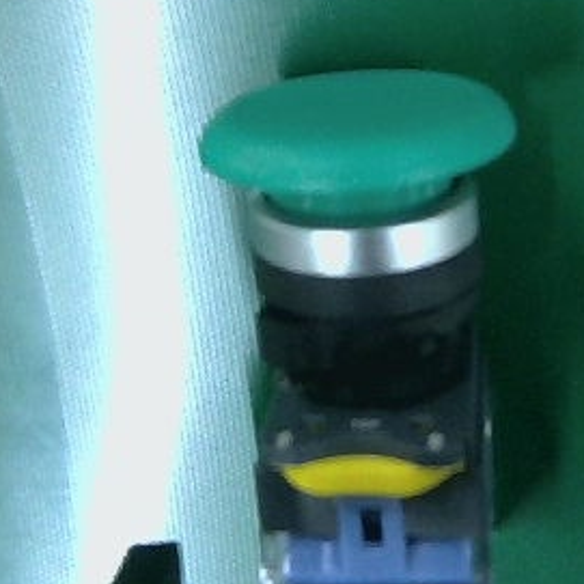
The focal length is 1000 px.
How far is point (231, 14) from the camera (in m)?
0.136
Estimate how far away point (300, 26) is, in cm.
13.5
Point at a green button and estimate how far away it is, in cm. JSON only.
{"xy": [363, 145], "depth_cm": 11.7}
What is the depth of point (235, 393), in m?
0.154
